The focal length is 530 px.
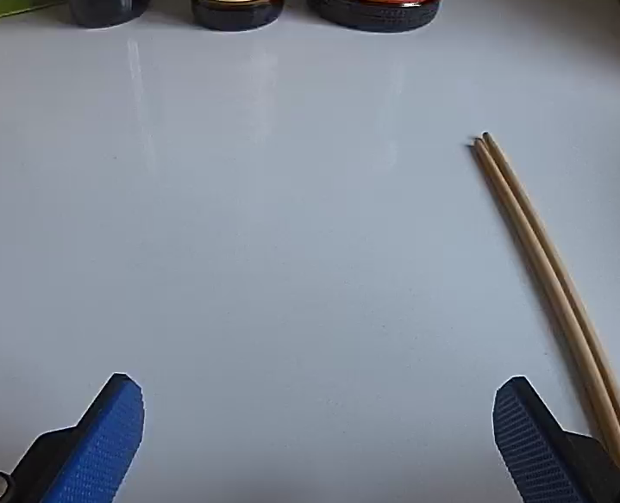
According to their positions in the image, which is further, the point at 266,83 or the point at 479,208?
the point at 266,83

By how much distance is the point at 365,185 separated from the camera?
24.2 centimetres

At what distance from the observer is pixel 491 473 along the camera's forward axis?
0.519 feet

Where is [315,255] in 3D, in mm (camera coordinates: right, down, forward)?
(2, 2, 214)

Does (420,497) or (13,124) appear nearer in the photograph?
(420,497)

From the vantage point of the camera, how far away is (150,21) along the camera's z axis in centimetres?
33.8

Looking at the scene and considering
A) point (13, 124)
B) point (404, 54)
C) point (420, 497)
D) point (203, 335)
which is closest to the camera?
point (420, 497)

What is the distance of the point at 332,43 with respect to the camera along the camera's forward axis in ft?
1.071

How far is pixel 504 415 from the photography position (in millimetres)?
110

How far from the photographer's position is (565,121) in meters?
0.293

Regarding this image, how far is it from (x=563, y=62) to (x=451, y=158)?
0.173 m

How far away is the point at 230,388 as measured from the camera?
17.5 centimetres

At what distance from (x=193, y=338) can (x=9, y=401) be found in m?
0.073

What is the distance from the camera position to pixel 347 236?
0.221 meters

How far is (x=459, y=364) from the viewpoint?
0.607 feet

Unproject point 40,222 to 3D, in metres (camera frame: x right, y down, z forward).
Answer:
(-0.120, -0.013, 0.215)

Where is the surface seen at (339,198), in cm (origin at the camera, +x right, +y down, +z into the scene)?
(1.3, -2.4, 23.5)

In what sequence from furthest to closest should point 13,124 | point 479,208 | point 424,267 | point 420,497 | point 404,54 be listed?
point 404,54
point 13,124
point 479,208
point 424,267
point 420,497

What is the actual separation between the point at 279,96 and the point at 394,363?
0.167m

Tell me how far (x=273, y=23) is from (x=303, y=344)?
0.246 metres

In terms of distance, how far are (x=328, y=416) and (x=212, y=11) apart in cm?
27.0

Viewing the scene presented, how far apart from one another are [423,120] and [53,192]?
19.5cm

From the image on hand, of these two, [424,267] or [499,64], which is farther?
[499,64]
